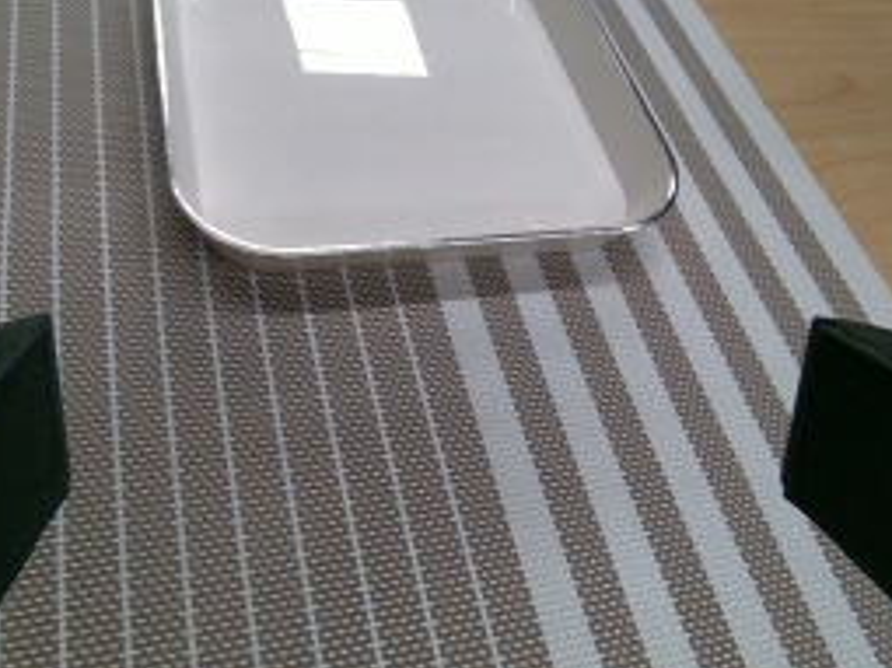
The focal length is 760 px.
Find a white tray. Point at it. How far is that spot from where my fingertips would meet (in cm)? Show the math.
Where the fingertips would meet: at (421, 351), depth ≈ 11.4 cm
White tray: at (414, 75), depth ≈ 26.1 cm
Forward = object depth − fingertip depth = 26.1 − 11.4 = 14.7 cm
Right of the fingertips ≈ 1.0 cm
Down from the fingertips ≈ -8.5 cm
Straight-line distance = √(forward² + right² + down²) = √(14.7² + 1.0² + (-8.5)²) = 17.0 cm
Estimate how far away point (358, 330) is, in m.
0.204
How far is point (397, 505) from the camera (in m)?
0.180
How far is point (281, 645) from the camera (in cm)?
16.0
